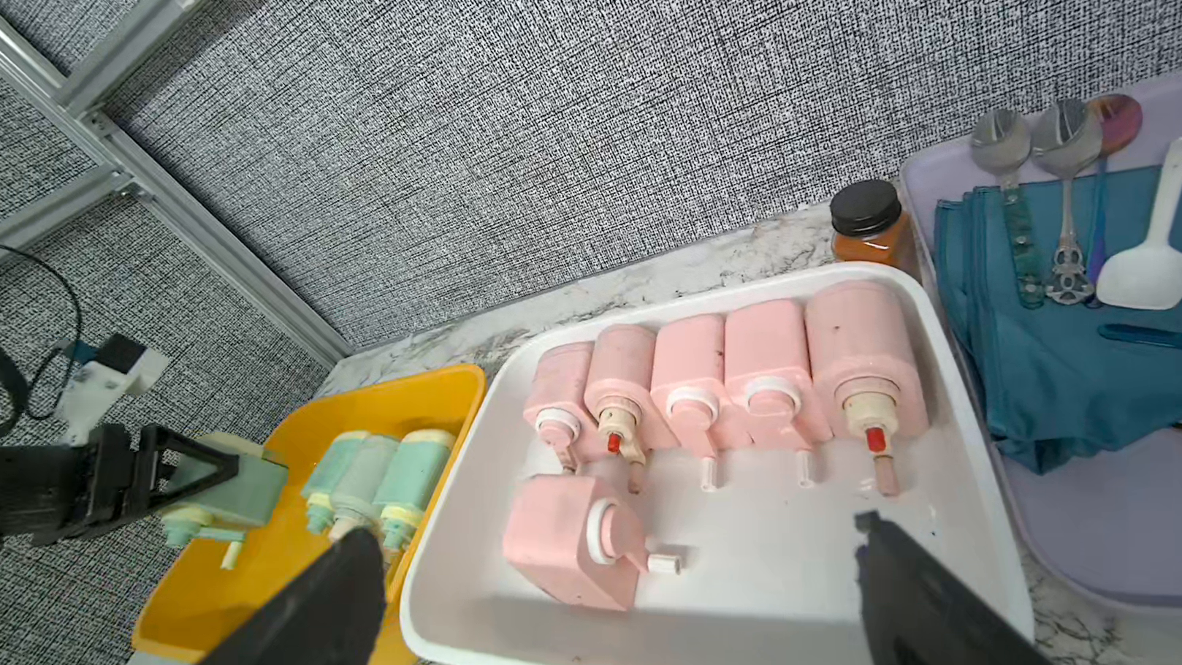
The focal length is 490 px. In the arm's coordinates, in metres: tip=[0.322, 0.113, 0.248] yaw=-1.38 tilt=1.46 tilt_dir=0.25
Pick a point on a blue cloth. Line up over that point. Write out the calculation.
Blue cloth: pixel (1076, 392)
Where the gripper would land: below the picture
Offset right in the picture ≈ 0.169 m
Offset up in the picture ≈ 0.135 m
Picture right, in the arm's axes = (cos(yaw), sin(yaw)) = (cos(-1.38), sin(-1.38)) = (0.190, -0.982)
Picture up, in the arm's axes = (-sin(yaw), cos(yaw)) = (0.982, 0.190)
Move = offset right × picture right + offset up × picture up = 0.169 × (0.190, -0.982) + 0.135 × (0.982, 0.190) = (0.165, -0.140) m
Goal = tip + move = (0.322, 0.113) + (0.165, -0.140) = (0.487, -0.027) m
Length of the move = √(0.165² + (-0.140)²) = 0.216 m
Lined up before moving (within 0.02 m)? 0.216 ≥ 0.02, so no
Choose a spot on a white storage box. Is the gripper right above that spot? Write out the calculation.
White storage box: pixel (740, 638)
Where the gripper would land: below the picture
Offset right in the picture ≈ -0.044 m
Offset up in the picture ≈ 0.080 m
Picture right, in the arm's axes = (cos(yaw), sin(yaw)) = (cos(-1.38), sin(-1.38)) = (0.190, -0.982)
Picture up, in the arm's axes = (-sin(yaw), cos(yaw)) = (0.982, 0.190)
Move = offset right × picture right + offset up × picture up = -0.044 × (0.190, -0.982) + 0.080 × (0.982, 0.190) = (0.070, 0.058) m
Goal = tip + move = (0.322, 0.113) + (0.070, 0.058) = (0.392, 0.171) m
Length of the move = √(0.070² + 0.058²) = 0.091 m
Lined up (within 0.02 m)? 0.091 ≥ 0.02, so no
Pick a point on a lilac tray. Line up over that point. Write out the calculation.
Lilac tray: pixel (1164, 525)
Where the gripper would land: below the picture
Offset right in the picture ≈ 0.170 m
Offset up in the picture ≈ 0.085 m
Picture right, in the arm's axes = (cos(yaw), sin(yaw)) = (cos(-1.38), sin(-1.38)) = (0.190, -0.982)
Picture up, in the arm's axes = (-sin(yaw), cos(yaw)) = (0.982, 0.190)
Move = offset right × picture right + offset up × picture up = 0.170 × (0.190, -0.982) + 0.085 × (0.982, 0.190) = (0.116, -0.151) m
Goal = tip + move = (0.322, 0.113) + (0.116, -0.151) = (0.438, -0.038) m
Length of the move = √(0.116² + (-0.151)²) = 0.190 m
Lined up before moving (within 0.02 m)? 0.190 ≥ 0.02, so no
